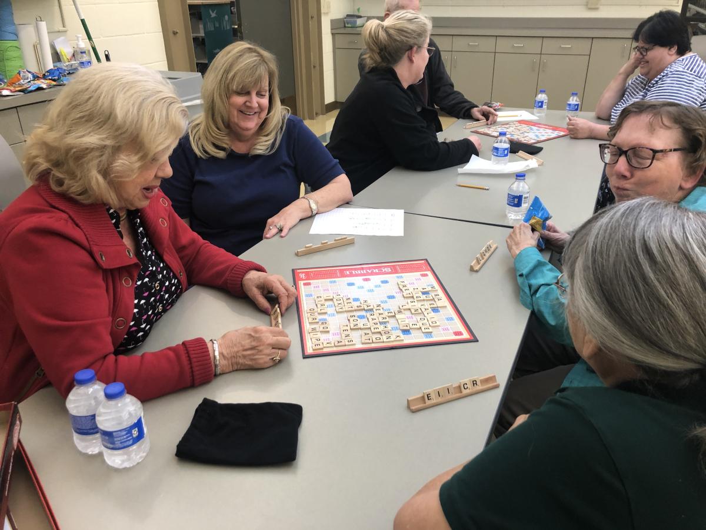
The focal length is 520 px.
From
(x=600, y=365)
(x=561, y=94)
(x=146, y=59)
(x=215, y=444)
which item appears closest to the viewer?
(x=600, y=365)

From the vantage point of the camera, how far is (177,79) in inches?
126

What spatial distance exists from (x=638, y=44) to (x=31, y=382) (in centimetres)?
319

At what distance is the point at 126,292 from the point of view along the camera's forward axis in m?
1.18

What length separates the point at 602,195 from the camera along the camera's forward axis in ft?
8.21

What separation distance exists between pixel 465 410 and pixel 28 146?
1052 mm

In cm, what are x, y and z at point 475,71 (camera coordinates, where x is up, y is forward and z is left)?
(220, 595, -139)

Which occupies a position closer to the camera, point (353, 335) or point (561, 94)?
point (353, 335)

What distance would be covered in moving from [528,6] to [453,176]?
14.6 feet

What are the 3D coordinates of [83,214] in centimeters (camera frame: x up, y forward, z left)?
(11, 110, 57)

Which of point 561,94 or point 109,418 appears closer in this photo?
point 109,418

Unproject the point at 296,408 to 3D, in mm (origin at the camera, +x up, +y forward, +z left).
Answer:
(-277, 1013, 110)

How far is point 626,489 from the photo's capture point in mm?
596

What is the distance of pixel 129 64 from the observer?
1.17 m

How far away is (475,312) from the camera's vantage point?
1337 millimetres

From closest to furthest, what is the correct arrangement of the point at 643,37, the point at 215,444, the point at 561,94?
the point at 215,444 < the point at 643,37 < the point at 561,94

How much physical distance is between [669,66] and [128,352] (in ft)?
9.57

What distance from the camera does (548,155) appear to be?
8.56 feet

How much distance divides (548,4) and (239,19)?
333 cm

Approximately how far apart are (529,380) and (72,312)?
1.24 m

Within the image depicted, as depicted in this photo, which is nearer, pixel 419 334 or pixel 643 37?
pixel 419 334

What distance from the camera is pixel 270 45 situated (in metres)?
5.68

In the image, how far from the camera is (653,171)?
1.62 meters
